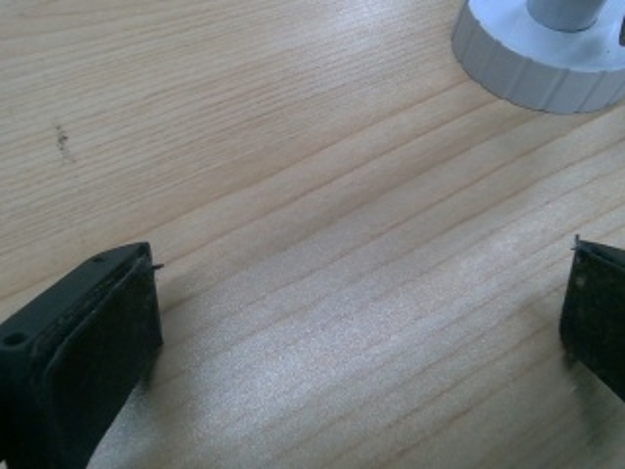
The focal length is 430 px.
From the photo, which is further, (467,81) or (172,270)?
(467,81)

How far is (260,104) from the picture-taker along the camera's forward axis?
0.415 ft

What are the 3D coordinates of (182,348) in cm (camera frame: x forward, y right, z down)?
(9.5, -2.9, 2.6)

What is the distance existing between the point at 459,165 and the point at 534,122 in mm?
28

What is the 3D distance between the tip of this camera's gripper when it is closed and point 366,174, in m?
0.02

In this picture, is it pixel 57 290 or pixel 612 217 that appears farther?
pixel 612 217

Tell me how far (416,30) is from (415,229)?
75mm

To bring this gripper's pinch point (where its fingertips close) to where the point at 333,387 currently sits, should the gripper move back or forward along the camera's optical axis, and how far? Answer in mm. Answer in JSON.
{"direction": "back", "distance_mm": 23}

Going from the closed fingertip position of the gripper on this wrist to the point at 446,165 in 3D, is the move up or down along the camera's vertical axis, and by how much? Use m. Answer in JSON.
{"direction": "up", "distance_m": 0.027}

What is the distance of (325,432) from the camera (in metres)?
0.09

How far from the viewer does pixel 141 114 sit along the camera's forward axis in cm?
12.6

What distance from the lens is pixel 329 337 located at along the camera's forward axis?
0.10 metres

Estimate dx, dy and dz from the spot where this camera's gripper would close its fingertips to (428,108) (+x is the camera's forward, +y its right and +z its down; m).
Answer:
(0.012, 0.025, -0.045)

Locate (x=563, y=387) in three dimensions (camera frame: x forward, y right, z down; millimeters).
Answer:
(90, 54, 33)

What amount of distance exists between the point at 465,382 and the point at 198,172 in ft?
0.28

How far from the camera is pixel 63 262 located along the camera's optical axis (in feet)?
0.34

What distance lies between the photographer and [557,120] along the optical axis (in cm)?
12.3

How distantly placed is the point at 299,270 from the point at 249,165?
0.03 meters

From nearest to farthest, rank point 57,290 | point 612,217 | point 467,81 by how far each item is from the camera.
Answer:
point 57,290 < point 612,217 < point 467,81

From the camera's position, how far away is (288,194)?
11.2 centimetres

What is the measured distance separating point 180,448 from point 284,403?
2.2 cm

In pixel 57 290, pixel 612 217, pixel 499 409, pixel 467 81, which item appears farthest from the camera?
pixel 467 81

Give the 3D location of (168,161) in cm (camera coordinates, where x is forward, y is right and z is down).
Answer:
(11.8, -4.0, -2.0)

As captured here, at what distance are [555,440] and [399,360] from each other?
0.113 ft

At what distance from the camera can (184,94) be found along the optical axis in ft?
0.42

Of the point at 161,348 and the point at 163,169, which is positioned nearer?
the point at 161,348

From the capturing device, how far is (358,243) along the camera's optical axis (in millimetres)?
106
